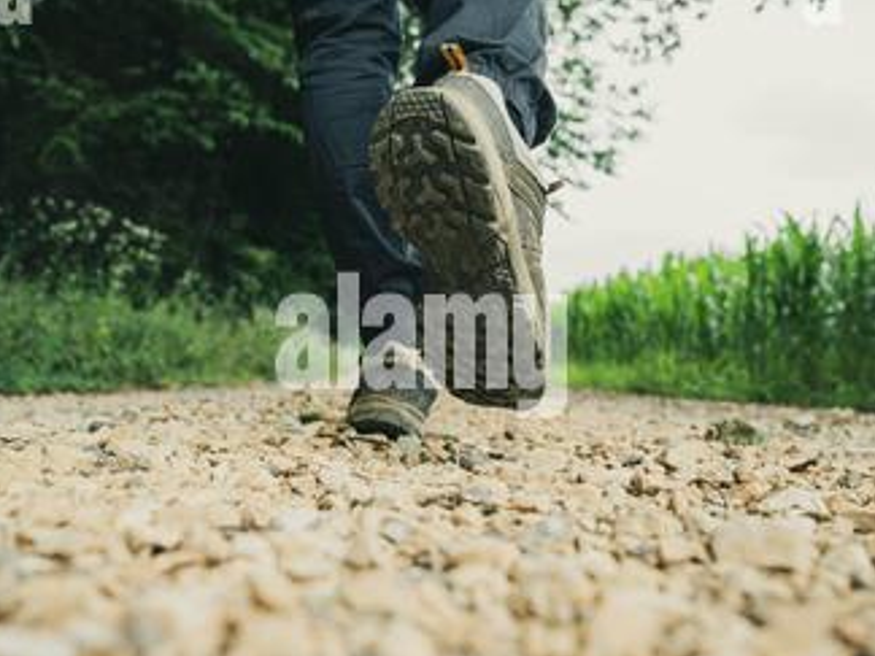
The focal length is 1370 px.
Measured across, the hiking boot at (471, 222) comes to 12 centimeters.
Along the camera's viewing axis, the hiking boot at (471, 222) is 110 centimeters out.
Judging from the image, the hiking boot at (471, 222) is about 27 centimeters long.
